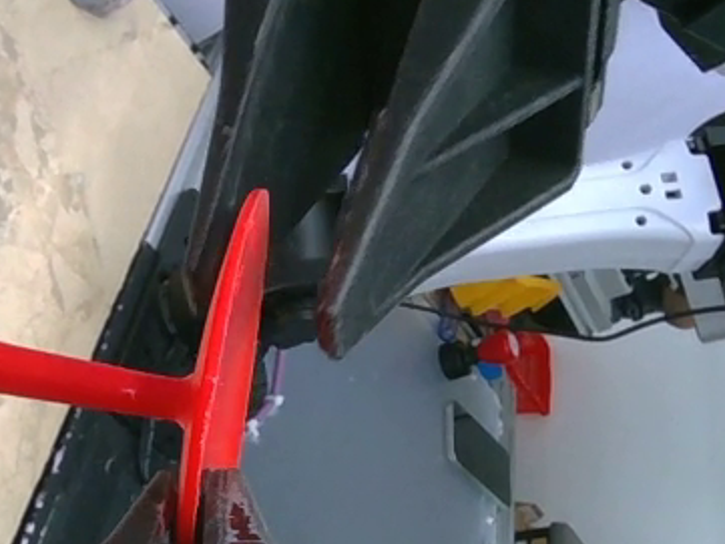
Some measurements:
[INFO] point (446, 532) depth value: 32.7 inches.
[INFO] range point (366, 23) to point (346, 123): 0.9 inches.
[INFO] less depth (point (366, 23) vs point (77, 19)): Point (366, 23).
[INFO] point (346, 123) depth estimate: 7.8 inches.
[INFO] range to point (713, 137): 19.7 inches.
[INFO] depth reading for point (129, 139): 23.4 inches.
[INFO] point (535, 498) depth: 114.7 inches.
